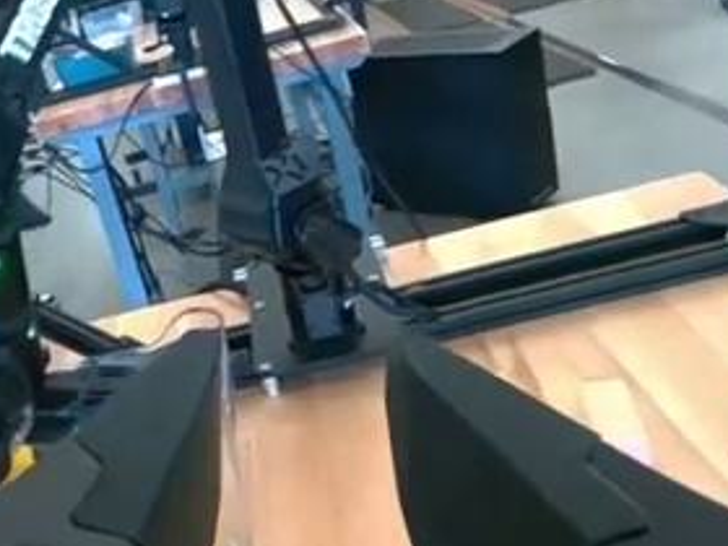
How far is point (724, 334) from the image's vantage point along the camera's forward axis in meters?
0.65

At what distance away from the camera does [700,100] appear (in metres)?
3.33

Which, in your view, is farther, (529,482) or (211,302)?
(211,302)

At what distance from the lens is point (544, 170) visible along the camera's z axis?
270.3 centimetres

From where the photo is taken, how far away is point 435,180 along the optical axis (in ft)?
8.82

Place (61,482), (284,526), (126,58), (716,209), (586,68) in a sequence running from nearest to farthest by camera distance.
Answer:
(61,482) → (284,526) → (716,209) → (126,58) → (586,68)

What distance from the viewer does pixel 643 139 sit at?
3.11m

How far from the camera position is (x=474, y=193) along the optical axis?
8.680ft

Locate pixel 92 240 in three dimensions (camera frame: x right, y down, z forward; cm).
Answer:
(-103.2, -12.2, 305.5)

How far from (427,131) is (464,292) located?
1961 millimetres

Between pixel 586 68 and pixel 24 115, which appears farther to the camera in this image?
pixel 586 68

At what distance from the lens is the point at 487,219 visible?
2.66 m

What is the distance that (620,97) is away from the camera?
351.0 centimetres

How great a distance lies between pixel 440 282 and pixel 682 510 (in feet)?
2.22

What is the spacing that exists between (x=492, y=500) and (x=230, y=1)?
535mm

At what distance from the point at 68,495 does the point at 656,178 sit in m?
2.93

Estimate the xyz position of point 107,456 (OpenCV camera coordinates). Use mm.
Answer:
(-22, 16, 70)

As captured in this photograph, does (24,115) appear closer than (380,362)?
Yes

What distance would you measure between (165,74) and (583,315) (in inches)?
54.37

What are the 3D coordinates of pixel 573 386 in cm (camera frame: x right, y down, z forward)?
(14.2, 7.8, 62.0)

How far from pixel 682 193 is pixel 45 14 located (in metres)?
0.60

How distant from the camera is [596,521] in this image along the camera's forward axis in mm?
67

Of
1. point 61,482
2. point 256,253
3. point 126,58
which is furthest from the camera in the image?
point 126,58
